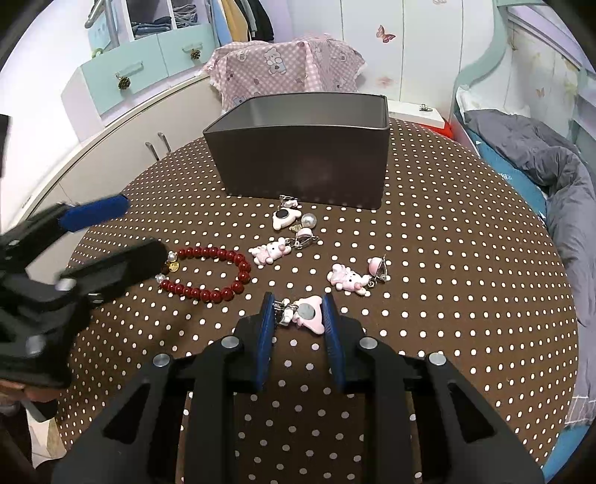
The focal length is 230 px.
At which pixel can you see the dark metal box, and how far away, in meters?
(302, 164), 0.160 meters

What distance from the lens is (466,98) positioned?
911 mm

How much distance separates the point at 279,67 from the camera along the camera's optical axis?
2.467 ft

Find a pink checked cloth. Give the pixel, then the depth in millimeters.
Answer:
[283, 71], 759 millimeters

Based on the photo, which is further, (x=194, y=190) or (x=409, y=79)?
(x=409, y=79)

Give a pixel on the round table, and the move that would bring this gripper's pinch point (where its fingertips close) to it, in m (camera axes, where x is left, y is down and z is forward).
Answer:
(466, 261), offset (-0.120, -0.024, 0.003)

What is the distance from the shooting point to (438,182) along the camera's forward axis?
18.7 centimetres

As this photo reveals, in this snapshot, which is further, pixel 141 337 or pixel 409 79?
pixel 409 79

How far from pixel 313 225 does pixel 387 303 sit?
7.5cm

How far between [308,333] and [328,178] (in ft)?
0.35

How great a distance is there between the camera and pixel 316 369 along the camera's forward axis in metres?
0.11

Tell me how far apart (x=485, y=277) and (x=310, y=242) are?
13.2 centimetres

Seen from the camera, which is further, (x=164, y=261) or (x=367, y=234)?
(x=367, y=234)

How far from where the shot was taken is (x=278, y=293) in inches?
5.47

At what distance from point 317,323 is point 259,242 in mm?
76

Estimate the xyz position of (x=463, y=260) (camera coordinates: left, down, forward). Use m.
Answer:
(-0.119, 0.013, 0.132)

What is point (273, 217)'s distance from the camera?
0.569 feet

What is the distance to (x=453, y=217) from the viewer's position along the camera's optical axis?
0.16 meters

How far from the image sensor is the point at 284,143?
0.490 feet

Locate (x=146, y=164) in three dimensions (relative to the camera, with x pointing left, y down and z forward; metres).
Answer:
(0.545, -0.284, 0.669)
